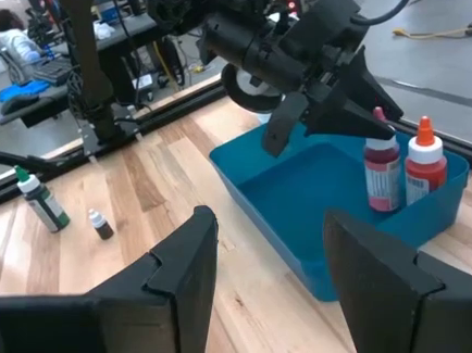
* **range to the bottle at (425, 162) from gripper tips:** 10 inches
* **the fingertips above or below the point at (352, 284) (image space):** above
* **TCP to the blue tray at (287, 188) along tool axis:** 14 inches
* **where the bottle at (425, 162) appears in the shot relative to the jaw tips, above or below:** above
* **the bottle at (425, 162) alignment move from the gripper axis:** 6 inches to the right, 2 inches down
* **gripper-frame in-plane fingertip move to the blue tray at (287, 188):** 2 inches to the right, 6 inches down
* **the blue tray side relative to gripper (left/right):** right
